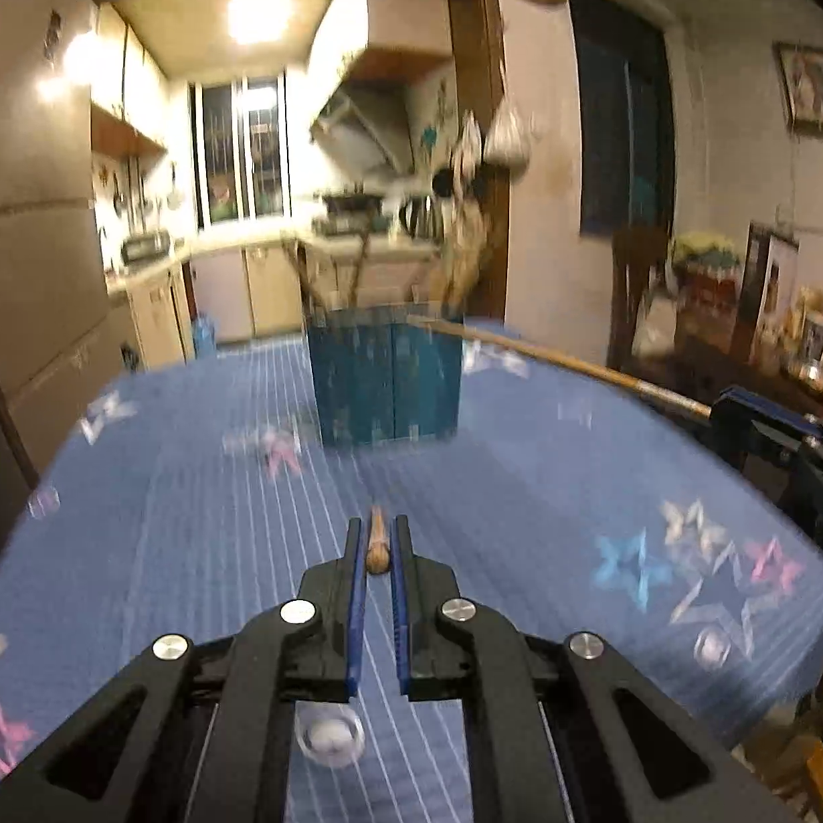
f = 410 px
How far from the table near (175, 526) is the long wooden chopstick near (376, 551)?
(a) 166 millimeters
(b) 470 millimeters
(c) 279 millimeters
(c) 279 millimeters
Judging by the image, how wide do you think the blue slotted utensil holder is?
(a) 146 millimeters
(b) 59 millimeters
(c) 93 millimeters
(d) 37 millimeters
(a) 146 millimeters
Please tell me the depth of the long wooden chopstick as seen from the camera.
(a) 161 millimeters
(b) 112 millimeters
(b) 112 millimeters
